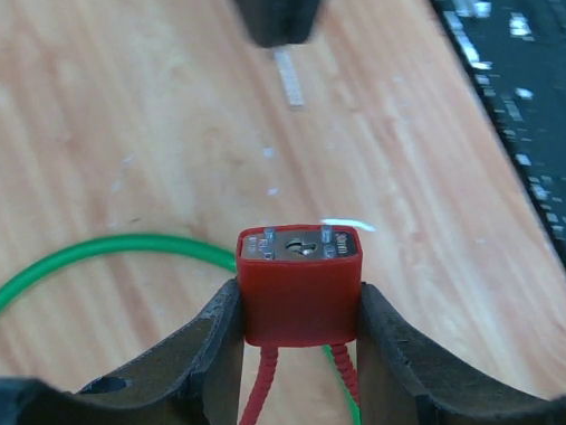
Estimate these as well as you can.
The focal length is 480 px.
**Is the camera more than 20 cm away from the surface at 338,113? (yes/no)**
yes

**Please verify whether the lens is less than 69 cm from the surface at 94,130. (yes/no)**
yes

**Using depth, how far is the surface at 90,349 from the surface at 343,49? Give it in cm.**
Going straight from the surface at 90,349 to the surface at 343,49 covers 26.7 cm.

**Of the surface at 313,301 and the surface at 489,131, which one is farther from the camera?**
Of the surface at 489,131 and the surface at 313,301, the one sitting further away is the surface at 489,131.

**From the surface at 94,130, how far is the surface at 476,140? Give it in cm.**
The distance of the surface at 94,130 from the surface at 476,140 is about 26.0 cm.

